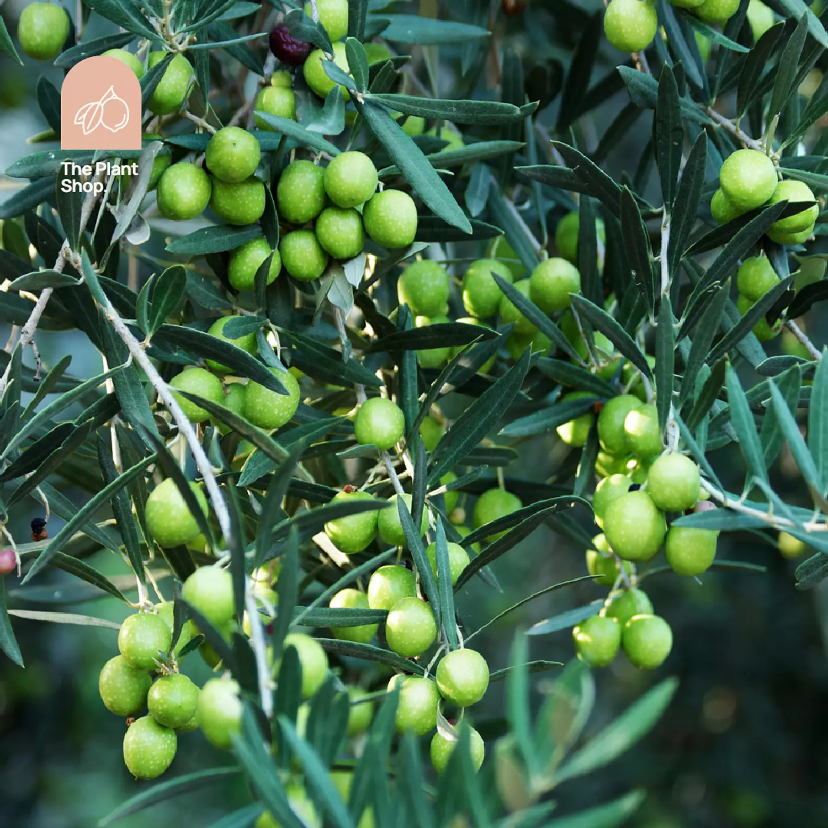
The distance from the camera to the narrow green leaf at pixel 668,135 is 46.7 cm.
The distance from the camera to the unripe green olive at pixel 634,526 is 41.8 cm.
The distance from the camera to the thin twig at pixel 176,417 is 38.8 cm.
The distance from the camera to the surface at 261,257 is 47.0 cm.
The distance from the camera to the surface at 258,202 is 46.1 cm.
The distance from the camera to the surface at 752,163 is 45.2 cm.
